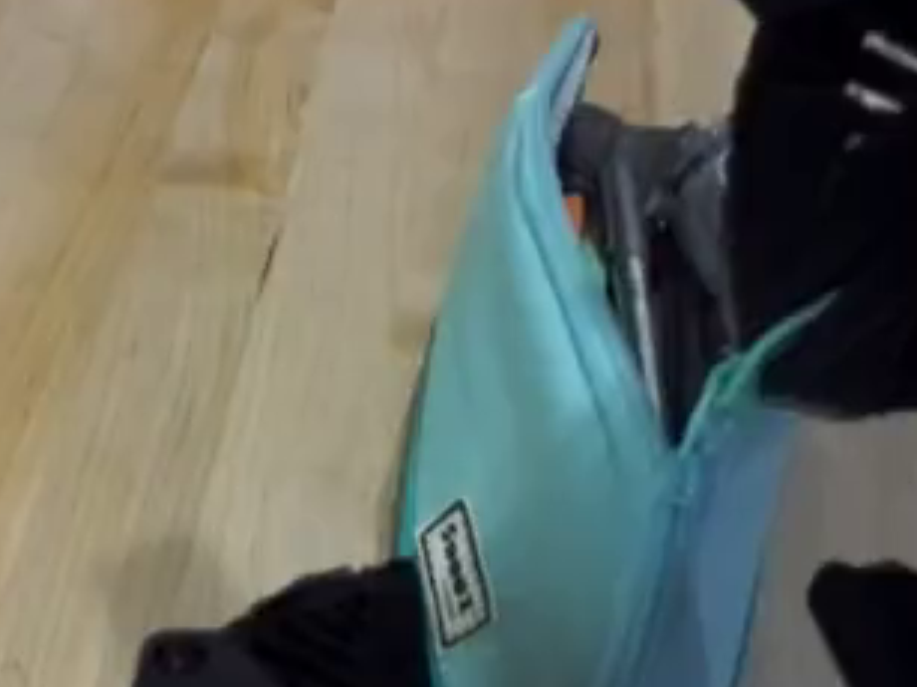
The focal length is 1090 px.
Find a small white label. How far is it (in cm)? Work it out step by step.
Pixel: (452, 551)
Endpoints: (441, 516), (468, 638)
Span in the image = √((468 - 441)² + (638 - 516)²) = 125 px
Physical span ≈ 3.1 cm
Distance = focal length · physical span / span in the image = 1090 · 3.1 / 125 = 27.0 cm
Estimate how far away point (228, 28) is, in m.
0.44
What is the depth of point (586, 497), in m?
0.21
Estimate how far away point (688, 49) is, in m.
0.46
